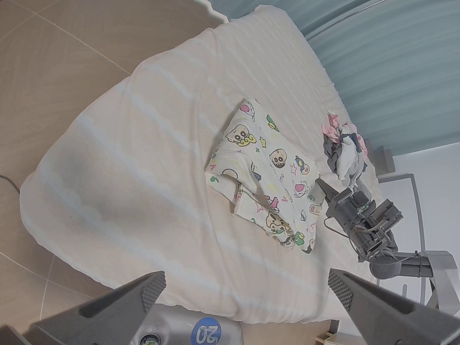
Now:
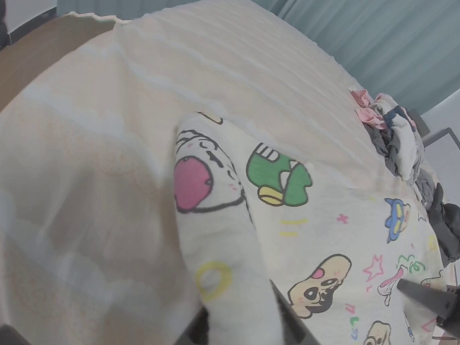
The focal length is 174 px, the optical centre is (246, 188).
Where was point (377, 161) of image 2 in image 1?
[320, 155]
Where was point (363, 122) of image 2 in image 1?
[324, 133]
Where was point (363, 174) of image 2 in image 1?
[303, 152]
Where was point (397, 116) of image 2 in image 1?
[347, 138]
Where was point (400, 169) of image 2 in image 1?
[338, 170]
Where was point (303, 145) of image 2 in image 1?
[276, 125]
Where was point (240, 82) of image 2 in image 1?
[260, 90]
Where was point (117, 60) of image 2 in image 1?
[220, 62]
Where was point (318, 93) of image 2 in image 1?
[299, 106]
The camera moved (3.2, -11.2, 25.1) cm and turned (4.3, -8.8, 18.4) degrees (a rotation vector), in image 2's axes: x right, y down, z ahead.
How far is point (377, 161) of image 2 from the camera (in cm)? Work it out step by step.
Match in image 1: (320, 155)
Lens distortion: too large to triangulate
Estimated depth ≈ 32.3 cm
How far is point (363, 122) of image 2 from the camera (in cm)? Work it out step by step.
Match in image 1: (324, 133)
Lens distortion: too large to triangulate
Estimated depth ≈ 40.0 cm
